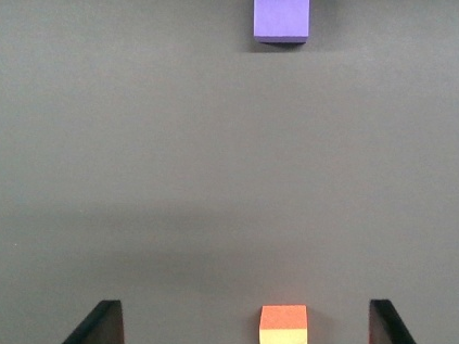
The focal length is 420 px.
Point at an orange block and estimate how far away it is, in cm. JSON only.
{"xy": [282, 322], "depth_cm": 54.3}
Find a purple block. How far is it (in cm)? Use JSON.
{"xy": [280, 1], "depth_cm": 46.3}
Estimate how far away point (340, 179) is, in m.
0.549
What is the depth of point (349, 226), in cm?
55.9
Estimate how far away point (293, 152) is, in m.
0.546
